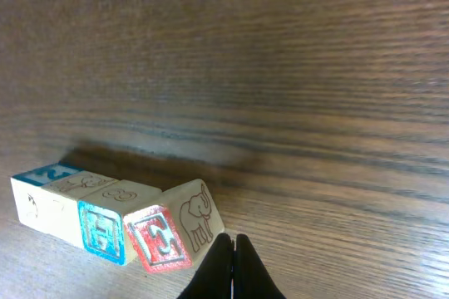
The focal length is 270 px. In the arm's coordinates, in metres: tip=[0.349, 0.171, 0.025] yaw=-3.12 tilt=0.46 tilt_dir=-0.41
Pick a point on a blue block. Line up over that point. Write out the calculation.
Blue block: pixel (101, 223)
Where the gripper would land: (265, 203)
Error right in the picture: about -0.070 m
Error up in the picture: about -0.010 m
Picture right, in the arm's axes = (cos(yaw), sin(yaw)) = (cos(-3.12), sin(-3.12)) = (-1.000, -0.022)
Picture up, in the arm's axes = (-sin(yaw), cos(yaw)) = (0.022, -1.000)
Move = error right * picture right + error up * picture up = -0.070 * (-1.000, -0.022) + (-0.010) * (0.022, -1.000) = (0.070, 0.012) m
Target = tip + move = (0.349, 0.171) + (0.070, 0.012) = (0.419, 0.183) m
Distance to move = sqrt(0.070^2 + 0.012^2) = 0.071 m
Lined up before the move (within 0.02 m)? 0.071 >= 0.02, so no
